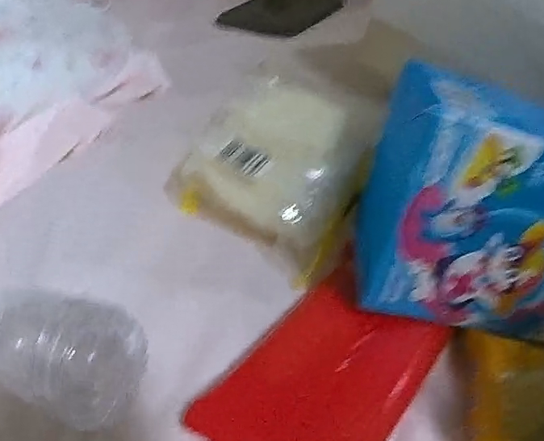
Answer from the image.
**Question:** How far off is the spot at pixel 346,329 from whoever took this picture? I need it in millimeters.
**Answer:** About 174 mm.

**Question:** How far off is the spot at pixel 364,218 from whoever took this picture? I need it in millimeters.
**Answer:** About 194 mm.

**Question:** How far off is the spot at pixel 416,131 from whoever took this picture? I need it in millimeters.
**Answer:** About 149 mm.

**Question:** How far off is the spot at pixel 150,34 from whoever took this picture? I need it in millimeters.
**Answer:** About 441 mm.

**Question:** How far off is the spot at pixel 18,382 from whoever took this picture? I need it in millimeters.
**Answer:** About 160 mm.

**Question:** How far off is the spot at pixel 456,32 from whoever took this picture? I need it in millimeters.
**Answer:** About 264 mm.

